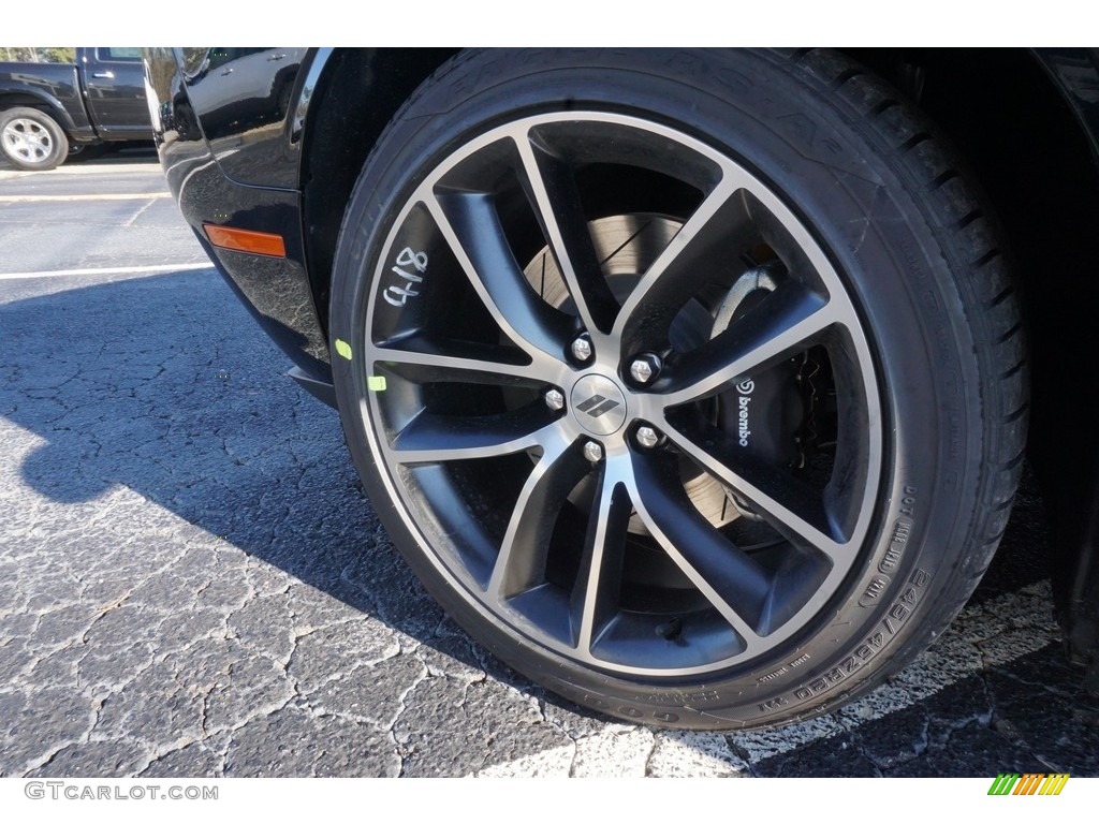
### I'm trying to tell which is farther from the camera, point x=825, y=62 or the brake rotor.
The brake rotor.

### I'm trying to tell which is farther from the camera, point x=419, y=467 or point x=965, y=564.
Point x=419, y=467.

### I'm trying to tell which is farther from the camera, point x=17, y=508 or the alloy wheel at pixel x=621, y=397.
Point x=17, y=508.

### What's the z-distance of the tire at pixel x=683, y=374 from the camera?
44.4 in.

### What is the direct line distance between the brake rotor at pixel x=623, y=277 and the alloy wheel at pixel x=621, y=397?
6.3 in.

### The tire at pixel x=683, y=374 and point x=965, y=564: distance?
10.9 in.

